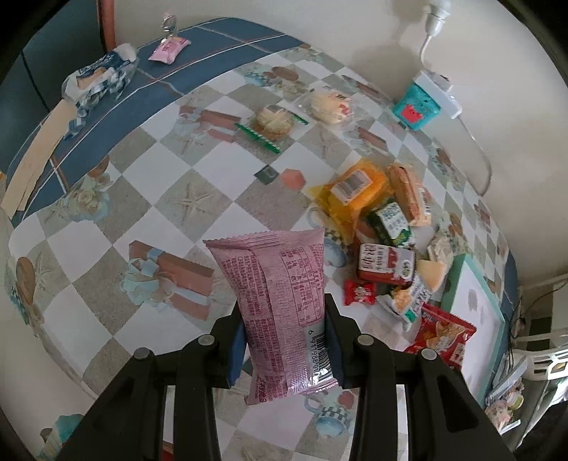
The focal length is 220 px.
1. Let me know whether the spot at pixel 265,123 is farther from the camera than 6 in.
Yes
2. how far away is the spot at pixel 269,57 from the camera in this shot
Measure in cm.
31.5 cm
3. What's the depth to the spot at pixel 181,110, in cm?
23.8 cm
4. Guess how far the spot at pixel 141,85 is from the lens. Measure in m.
0.230 m
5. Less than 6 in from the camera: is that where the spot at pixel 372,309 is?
No
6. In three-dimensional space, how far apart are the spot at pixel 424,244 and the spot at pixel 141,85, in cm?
52.7 cm
